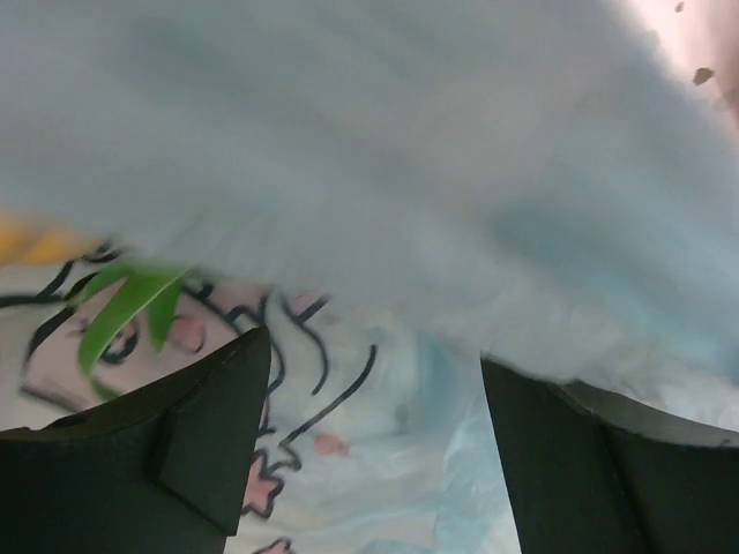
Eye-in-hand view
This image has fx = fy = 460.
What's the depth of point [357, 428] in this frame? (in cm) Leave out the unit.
24.9

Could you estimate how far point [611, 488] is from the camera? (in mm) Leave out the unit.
67

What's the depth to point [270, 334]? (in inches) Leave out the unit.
8.9

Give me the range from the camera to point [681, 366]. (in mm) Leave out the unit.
287

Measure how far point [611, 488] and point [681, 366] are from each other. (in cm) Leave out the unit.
27.2

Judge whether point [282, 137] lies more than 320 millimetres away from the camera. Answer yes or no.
No

